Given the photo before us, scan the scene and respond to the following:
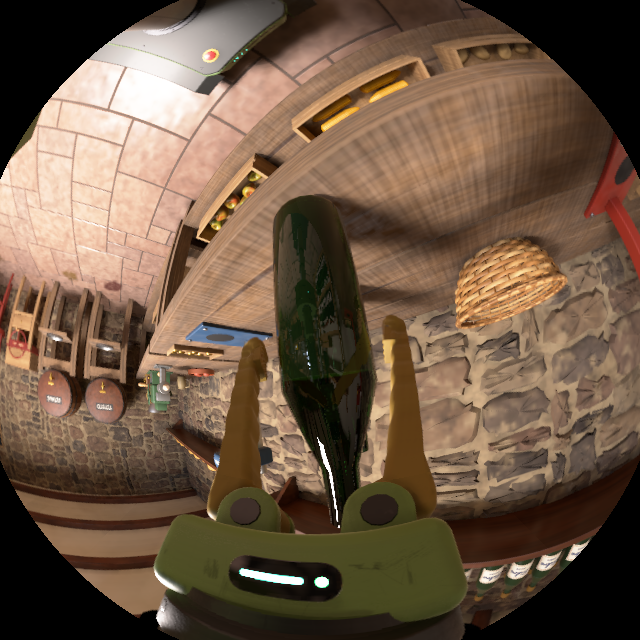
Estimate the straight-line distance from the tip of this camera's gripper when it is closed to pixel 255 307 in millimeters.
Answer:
280

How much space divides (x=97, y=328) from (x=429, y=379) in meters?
3.129

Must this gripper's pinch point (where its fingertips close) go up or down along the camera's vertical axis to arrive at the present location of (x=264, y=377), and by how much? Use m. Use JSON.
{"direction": "down", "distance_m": 0.024}

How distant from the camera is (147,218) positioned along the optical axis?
89.5 centimetres

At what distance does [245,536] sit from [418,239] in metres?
0.319

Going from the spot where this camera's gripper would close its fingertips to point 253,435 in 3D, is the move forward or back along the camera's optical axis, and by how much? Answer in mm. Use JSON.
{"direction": "back", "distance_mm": 94}

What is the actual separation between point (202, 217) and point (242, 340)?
0.707m

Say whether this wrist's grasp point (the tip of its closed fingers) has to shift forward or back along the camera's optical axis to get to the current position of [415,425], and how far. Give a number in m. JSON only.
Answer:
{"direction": "back", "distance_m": 0.112}

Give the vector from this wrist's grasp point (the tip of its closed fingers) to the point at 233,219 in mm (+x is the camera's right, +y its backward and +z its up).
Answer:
(-110, -52, 141)

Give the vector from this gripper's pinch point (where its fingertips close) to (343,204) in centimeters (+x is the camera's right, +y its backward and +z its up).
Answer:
(2.1, -2.1, 13.5)

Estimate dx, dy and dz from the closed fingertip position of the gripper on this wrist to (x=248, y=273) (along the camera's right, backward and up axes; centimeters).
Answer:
(-10.8, -12.1, 8.5)

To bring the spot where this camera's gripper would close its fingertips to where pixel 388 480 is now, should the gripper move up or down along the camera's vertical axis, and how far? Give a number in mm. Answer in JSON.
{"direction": "down", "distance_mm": 28}

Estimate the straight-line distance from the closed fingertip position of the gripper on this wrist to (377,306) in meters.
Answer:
0.360

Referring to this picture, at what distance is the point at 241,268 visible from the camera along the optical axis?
0.278 m

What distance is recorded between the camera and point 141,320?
7.124 ft

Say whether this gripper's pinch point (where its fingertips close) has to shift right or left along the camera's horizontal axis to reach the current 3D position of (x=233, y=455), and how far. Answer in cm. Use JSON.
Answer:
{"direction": "left", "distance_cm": 3.4}

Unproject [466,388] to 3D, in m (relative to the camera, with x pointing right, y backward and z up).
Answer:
(0.441, -0.504, -0.206)

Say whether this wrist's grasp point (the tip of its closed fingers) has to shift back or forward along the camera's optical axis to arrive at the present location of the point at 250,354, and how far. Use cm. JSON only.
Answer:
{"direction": "back", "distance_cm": 2.6}

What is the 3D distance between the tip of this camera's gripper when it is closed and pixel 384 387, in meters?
0.582

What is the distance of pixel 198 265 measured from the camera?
28.7cm
